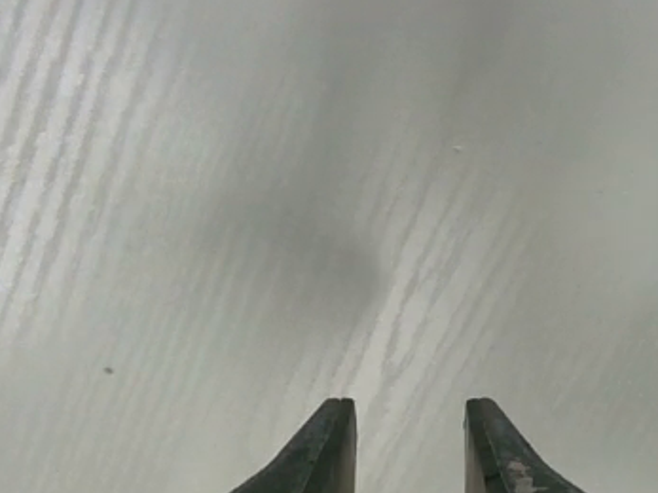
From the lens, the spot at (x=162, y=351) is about 18.6 centimetres away.
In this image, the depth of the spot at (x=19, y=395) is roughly 18.4 centimetres.
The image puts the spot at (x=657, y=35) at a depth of 18.3 centimetres.
